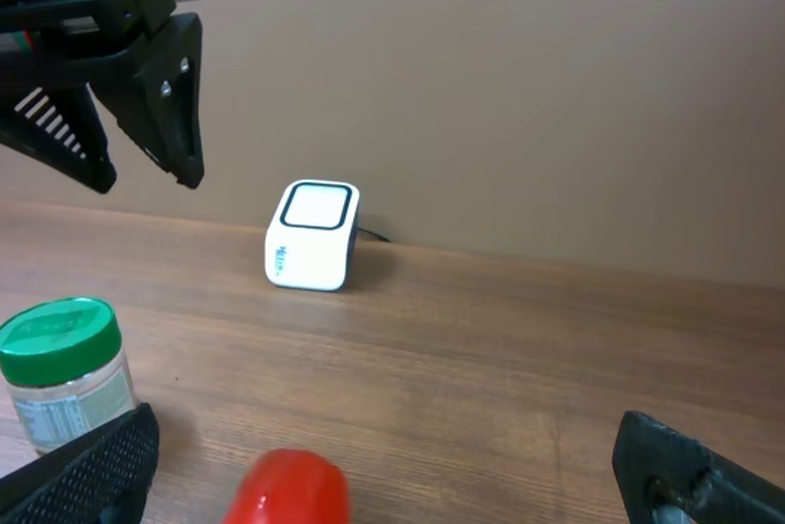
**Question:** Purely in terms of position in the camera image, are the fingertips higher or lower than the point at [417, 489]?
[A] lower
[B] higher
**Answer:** [B] higher

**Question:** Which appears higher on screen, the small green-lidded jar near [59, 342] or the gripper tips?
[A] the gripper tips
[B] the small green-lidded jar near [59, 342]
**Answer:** [B] the small green-lidded jar near [59, 342]

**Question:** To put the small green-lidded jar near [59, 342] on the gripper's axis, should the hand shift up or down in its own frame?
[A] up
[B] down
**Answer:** [B] down

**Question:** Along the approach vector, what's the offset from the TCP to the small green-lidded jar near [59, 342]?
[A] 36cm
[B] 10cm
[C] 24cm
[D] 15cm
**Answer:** [D] 15cm

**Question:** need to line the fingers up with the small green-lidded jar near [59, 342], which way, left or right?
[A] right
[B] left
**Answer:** [B] left

